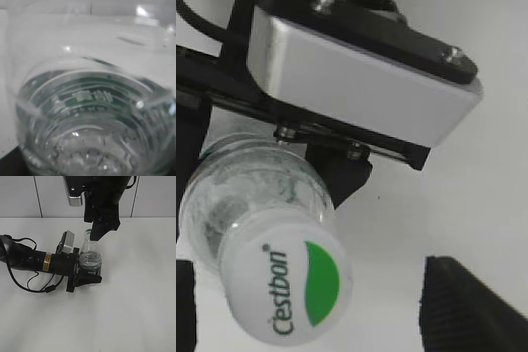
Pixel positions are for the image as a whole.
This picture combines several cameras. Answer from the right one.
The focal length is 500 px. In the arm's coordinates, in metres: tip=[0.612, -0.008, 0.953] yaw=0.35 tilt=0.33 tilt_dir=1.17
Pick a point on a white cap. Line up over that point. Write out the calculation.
White cap: at (287, 289)
Going straight down, the gripper lands at: (312, 295)
Offset right in the image ≈ -0.007 m
Offset up in the image ≈ 0.006 m
Image right, in the arm's axes = (cos(yaw), sin(yaw)) = (cos(0.35), sin(0.35)) = (0.939, 0.343)
Image up, in the arm's axes = (-sin(yaw), cos(yaw)) = (-0.343, 0.939)
Move = offset right × image right + offset up × image up = -0.007 × (0.939, 0.343) + 0.006 × (-0.343, 0.939) = (-0.009, 0.003) m
Goal = tip + move = (0.612, -0.008) + (-0.009, 0.003) = (0.603, -0.005) m
Distance to move = √((-0.009)² + 0.003²) = 0.009 m
Lined up already (within 0.02 m)? 0.009 < 0.02, so yes
